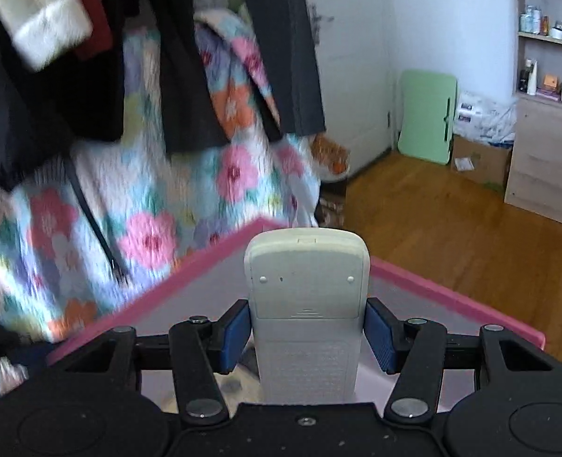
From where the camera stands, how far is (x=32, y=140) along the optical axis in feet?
1.328

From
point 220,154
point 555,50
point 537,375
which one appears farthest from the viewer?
point 555,50

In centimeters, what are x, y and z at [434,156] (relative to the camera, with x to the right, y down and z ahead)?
(97.5, -46.2, 205.1)

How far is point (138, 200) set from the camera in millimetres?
725

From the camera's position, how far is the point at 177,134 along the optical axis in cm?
80.8

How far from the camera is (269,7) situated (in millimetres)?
699

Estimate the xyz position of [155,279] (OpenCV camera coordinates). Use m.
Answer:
(-0.316, 0.127, 0.835)

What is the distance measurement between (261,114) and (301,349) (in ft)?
2.988

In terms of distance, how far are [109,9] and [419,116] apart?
1.982 metres

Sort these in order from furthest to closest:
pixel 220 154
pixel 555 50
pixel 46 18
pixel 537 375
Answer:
1. pixel 555 50
2. pixel 220 154
3. pixel 46 18
4. pixel 537 375

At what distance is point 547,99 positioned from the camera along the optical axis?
117.6cm

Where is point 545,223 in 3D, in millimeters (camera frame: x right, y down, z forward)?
(1327, -28, 1396)

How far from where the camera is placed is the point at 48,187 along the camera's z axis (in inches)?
25.39

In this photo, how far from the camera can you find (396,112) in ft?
6.966

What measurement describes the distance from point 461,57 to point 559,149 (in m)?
0.782

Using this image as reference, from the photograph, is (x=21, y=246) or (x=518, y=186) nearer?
(x=21, y=246)

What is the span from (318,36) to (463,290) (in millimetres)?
1274

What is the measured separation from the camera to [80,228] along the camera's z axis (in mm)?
719

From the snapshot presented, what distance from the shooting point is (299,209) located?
1.145 metres

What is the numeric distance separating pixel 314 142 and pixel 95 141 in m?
1.188

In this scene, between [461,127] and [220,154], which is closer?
[220,154]

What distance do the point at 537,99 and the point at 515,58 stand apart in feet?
0.720

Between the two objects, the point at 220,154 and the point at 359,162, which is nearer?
the point at 220,154
